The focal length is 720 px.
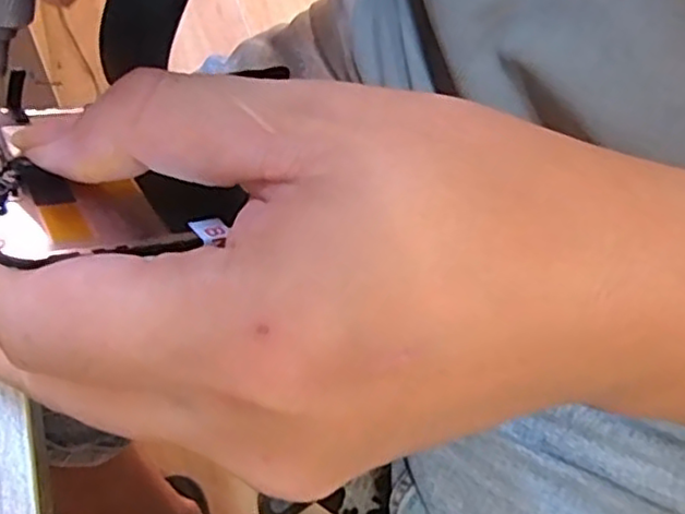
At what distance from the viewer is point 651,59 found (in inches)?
9.18

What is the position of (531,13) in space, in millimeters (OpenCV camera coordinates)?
(67, -89, 261)

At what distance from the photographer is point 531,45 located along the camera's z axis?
26.4cm

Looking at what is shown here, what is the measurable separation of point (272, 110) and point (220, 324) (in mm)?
49

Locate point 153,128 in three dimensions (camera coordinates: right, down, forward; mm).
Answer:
(-39, -26, 141)

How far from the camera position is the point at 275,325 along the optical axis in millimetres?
114

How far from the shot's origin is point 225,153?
0.464 feet

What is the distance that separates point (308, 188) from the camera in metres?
0.13

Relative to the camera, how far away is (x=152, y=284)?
0.12 metres

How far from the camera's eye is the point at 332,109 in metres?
0.14

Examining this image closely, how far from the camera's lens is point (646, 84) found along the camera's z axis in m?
0.24

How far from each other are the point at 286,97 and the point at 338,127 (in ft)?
0.04

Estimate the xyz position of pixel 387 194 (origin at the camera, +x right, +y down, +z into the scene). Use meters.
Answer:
(0.007, -0.011, 0.127)

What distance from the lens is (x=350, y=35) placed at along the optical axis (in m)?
0.38
